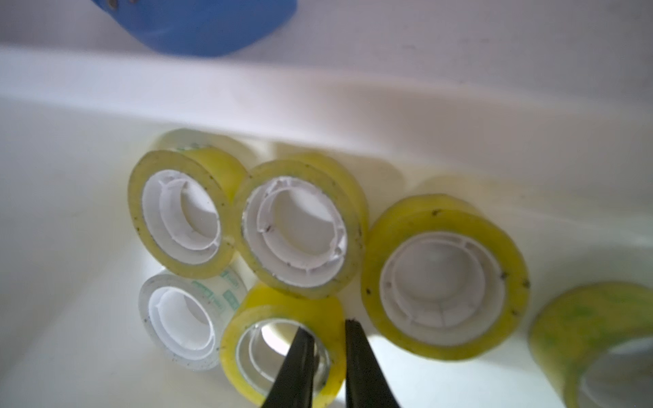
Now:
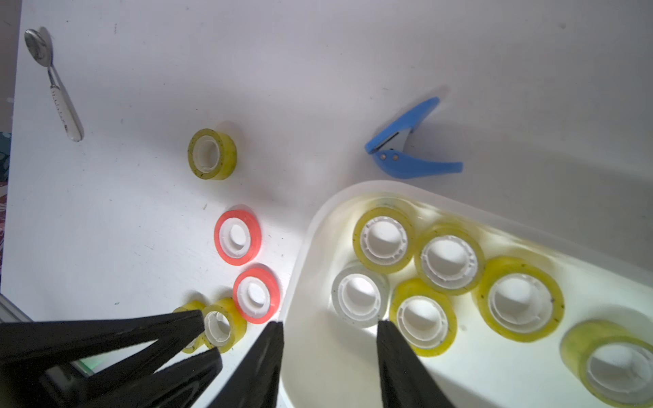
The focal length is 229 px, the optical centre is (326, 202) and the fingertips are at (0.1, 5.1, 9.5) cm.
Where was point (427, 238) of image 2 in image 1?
[242, 193]
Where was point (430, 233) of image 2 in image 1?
[244, 182]
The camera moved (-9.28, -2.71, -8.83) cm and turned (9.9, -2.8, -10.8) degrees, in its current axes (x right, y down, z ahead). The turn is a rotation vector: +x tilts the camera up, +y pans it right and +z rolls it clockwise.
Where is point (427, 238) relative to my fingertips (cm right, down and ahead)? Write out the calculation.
Same point in image 1: (242, 193)
Lens distortion: small
Without the rotation = (242, 193) rotated by (-9.9, 2.8, 10.8) degrees = (254, 218)
Parallax in x = 254 - 427 = -173 px
Pixels from centre = 254 - 326 = -72 px
Depth = (focal length * move right - pixels from centre * move ahead) / parallax = (229 * (-9.28) - (-72) * (-8.83)) / (-173) = (-2125.12 - 635.76) / (-173) = -2760.88 / (-173) = 16.0 cm
Right of the camera ≈ 7.1 cm
Down from the camera ≈ 2.3 cm
From the fingertips = (right, down, depth) - fingertips = (7.1, 2.3, 16.0) - (0.1, 5.1, 9.5) = (7.0, -2.8, 6.5) cm
Would the fingertips close on that exact spot? no
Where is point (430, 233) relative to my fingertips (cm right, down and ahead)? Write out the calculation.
Same point in image 1: (244, 182)
Lens distortion: small
Without the rotation = (244, 182) rotated by (-9.9, 2.8, 10.8) degrees = (258, 208)
Parallax in x = 258 - 430 = -172 px
Pixels from centre = 258 - 326 = -68 px
Depth = (focal length * move right - pixels from centre * move ahead) / parallax = (229 * (-9.28) - (-68) * (-8.83)) / (-172) = (-2125.12 - 600.44) / (-172) = -2725.56 / (-172) = 15.8 cm
Right of the camera ≈ 7.2 cm
Down from the camera ≈ 2.0 cm
From the fingertips = (right, down, depth) - fingertips = (7.2, 2.0, 15.8) - (0.1, 5.1, 9.5) = (7.1, -3.1, 6.3) cm
Would the fingertips close on that exact spot? no
